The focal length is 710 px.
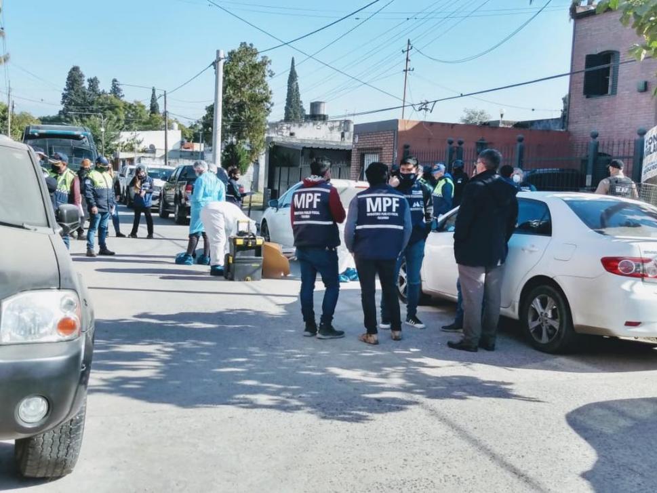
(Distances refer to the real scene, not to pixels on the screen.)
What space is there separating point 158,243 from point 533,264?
11.2 meters

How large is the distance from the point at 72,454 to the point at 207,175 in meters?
9.12

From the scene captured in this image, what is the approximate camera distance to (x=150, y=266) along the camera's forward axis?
1269 cm

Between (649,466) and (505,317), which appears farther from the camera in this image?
(505,317)

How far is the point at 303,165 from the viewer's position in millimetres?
30110

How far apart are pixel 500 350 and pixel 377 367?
5.08 ft

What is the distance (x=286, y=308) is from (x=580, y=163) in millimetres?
10057

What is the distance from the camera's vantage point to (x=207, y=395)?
5461 millimetres

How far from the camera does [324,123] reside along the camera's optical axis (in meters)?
51.0

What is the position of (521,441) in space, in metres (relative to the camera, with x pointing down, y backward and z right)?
(1.29, -4.67, 1.27)

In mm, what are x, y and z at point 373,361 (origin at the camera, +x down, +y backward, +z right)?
(1085, -6664, 421)

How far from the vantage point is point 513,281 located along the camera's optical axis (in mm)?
7499

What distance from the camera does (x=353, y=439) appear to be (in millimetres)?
4633

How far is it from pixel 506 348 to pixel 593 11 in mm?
18895

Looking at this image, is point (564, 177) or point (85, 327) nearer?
point (85, 327)

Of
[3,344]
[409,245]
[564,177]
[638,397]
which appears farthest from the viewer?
[564,177]

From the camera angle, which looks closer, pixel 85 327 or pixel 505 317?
pixel 85 327

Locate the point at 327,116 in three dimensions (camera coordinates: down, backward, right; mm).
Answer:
(-9477, -51812, -99)

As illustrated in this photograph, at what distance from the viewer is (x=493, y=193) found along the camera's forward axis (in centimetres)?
697

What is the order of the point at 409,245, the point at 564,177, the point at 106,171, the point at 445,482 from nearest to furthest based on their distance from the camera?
1. the point at 445,482
2. the point at 409,245
3. the point at 106,171
4. the point at 564,177

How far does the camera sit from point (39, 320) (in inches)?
134

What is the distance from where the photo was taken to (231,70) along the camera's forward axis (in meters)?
37.2

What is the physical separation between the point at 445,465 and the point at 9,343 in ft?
8.31
